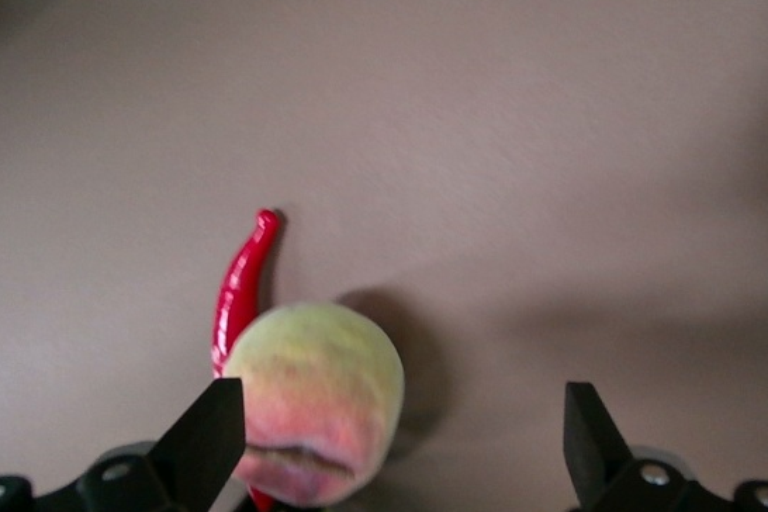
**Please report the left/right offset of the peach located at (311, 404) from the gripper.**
4 centimeters left

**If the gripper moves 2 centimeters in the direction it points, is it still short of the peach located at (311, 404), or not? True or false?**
true

